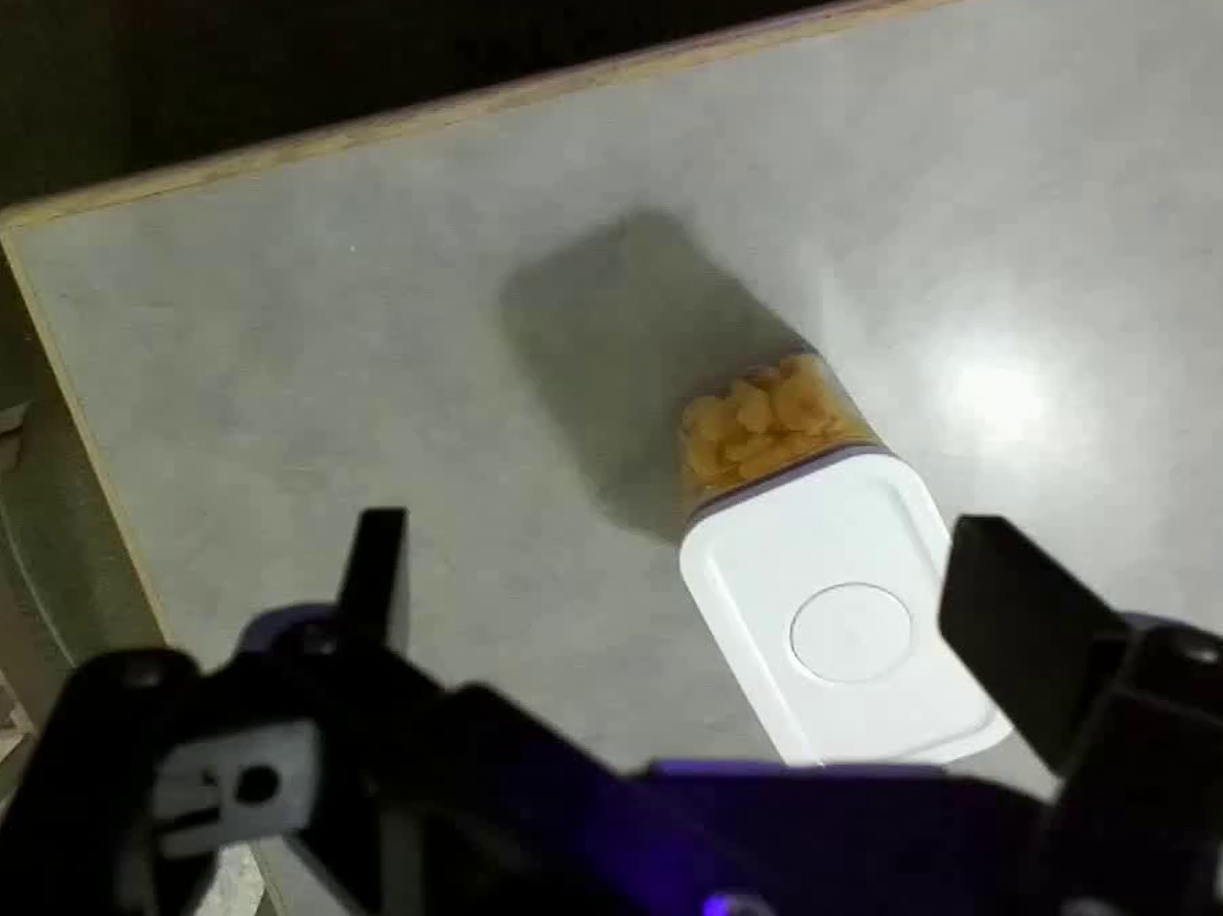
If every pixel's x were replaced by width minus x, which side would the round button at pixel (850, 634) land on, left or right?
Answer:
Left.
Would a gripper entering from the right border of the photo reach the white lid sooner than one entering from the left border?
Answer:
Yes.
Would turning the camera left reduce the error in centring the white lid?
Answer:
No.
